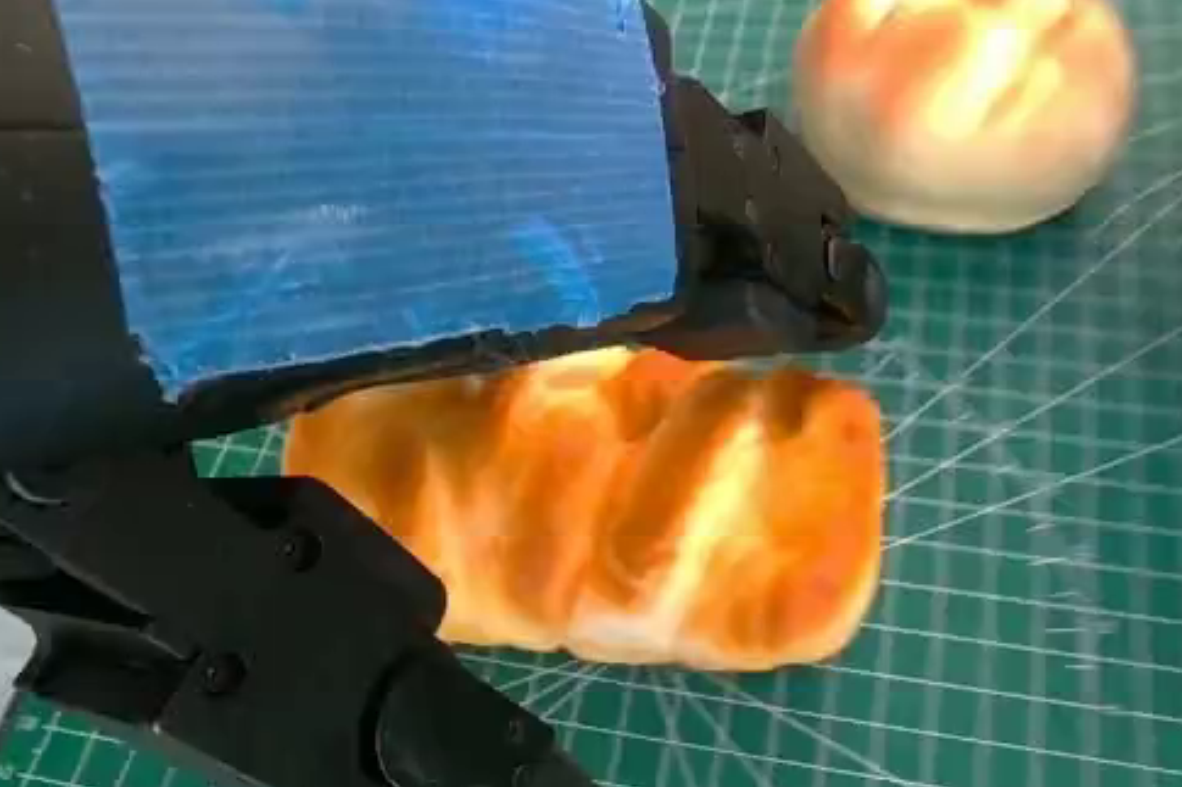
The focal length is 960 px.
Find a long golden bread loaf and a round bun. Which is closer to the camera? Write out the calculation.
Long golden bread loaf: pixel (615, 512), depth: about 15.7 cm
Round bun: pixel (966, 79), depth: about 20.0 cm
Compare the depths: 15.7 < 20.0
Closer: long golden bread loaf
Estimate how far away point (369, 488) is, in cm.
16.4
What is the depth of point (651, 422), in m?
0.165
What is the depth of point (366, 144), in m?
0.062
